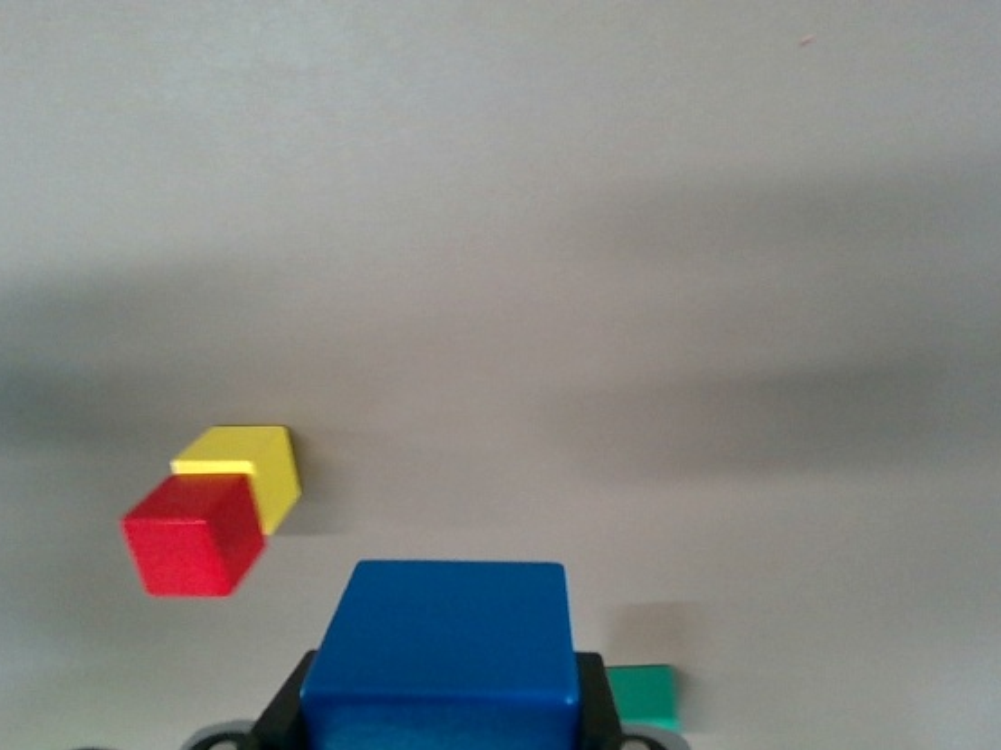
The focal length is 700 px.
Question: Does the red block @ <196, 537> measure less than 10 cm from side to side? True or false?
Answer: True

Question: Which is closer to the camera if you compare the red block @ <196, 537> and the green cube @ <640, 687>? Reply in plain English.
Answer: Closer: the red block

